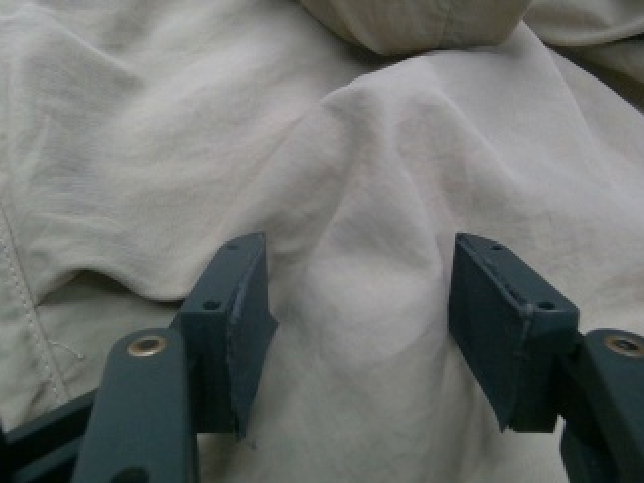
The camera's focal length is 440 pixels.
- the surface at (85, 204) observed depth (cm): 9.6
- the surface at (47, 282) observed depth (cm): 8.8
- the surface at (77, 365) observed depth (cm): 8.5
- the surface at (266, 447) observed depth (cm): 8.3
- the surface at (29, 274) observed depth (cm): 8.8
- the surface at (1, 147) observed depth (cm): 9.7
